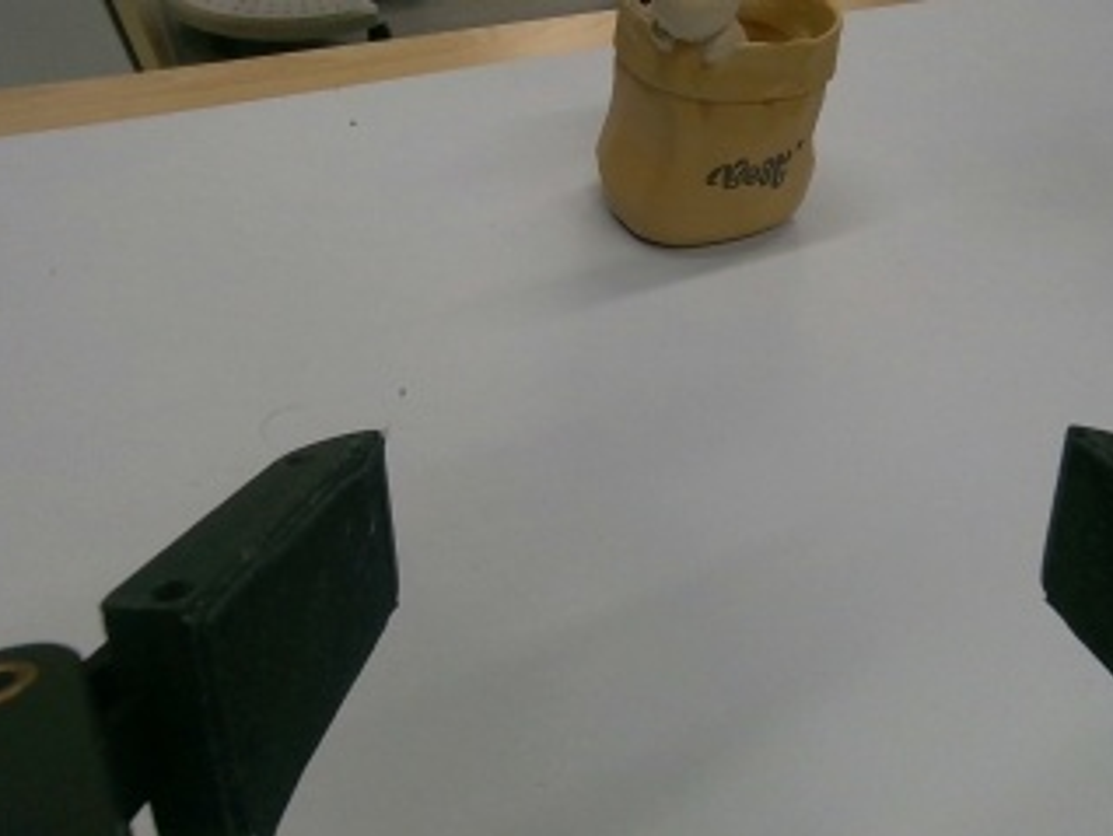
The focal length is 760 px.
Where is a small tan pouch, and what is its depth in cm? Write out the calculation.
Pixel: (719, 120)
Opposite edges: (610, 104), (815, 133)
Size in the image = sqrt((815 - 610)**2 + (133 - 104)**2) = 207 px
Real size ~ 7.5 cm
Distance from the camera = focal length * real size / size in the image = 760 * 7.5 / 207 = 27.5 cm
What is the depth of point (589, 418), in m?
0.235
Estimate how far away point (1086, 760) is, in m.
0.175
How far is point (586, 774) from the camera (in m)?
0.167
